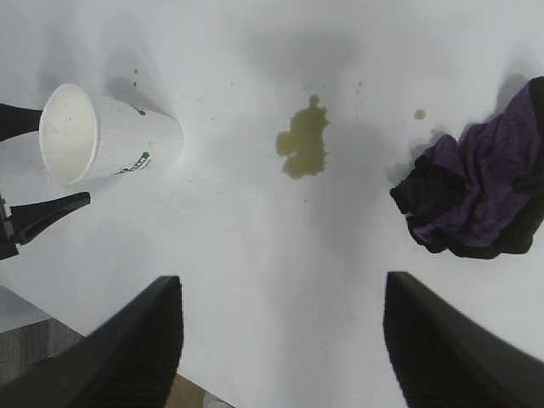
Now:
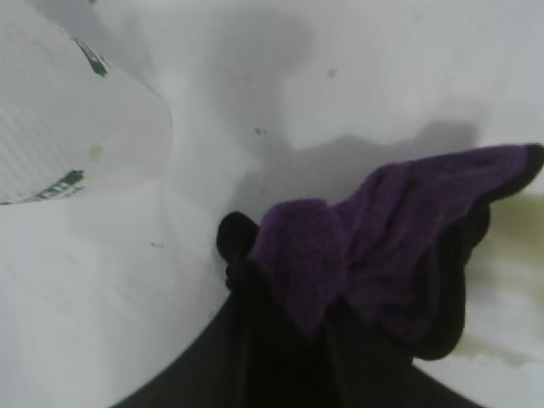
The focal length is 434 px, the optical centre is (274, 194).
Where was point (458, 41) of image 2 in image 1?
[274, 47]
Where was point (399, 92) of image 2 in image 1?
[258, 77]
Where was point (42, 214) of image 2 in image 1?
[135, 186]
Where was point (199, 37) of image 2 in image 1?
[177, 81]
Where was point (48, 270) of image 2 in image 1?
[144, 210]
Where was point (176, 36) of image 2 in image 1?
[168, 84]
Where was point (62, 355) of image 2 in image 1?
[160, 244]
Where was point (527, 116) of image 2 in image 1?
[304, 70]
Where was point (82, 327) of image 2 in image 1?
[165, 228]
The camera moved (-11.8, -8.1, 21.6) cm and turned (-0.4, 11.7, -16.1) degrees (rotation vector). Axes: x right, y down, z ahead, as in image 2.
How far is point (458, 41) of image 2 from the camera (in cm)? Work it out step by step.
In image 1: (274, 47)
Lens distortion: small
Without the rotation = (274, 47) rotated by (0.4, -11.7, 16.1) degrees = (228, 35)
Parallax in x = 228 − 458 = -230 px
Pixels from centre = 228 − 274 = -46 px
Depth = (focal length × move right − pixels from centre × move ahead) ÷ parallax = (434 × (-11.8) − (-46) × 21.6) ÷ (-230) = (-5121.2 − (-993.6)) ÷ (-230) = -4127.6 ÷ (-230) = 17.9 cm
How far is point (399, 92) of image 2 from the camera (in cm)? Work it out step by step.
In image 1: (258, 77)
Lens distortion: small
Without the rotation = (258, 77) rotated by (0.4, -11.7, 16.1) degrees = (203, 59)
Parallax in x = 203 − 399 = -196 px
Pixels from centre = 203 − 274 = -71 px
Depth = (focal length × move right − pixels from centre × move ahead) ÷ parallax = (434 × (-11.8) − (-71) × 21.6) ÷ (-196) = (-5121.2 − (-1533.6)) ÷ (-196) = -3587.6 ÷ (-196) = 18.3 cm
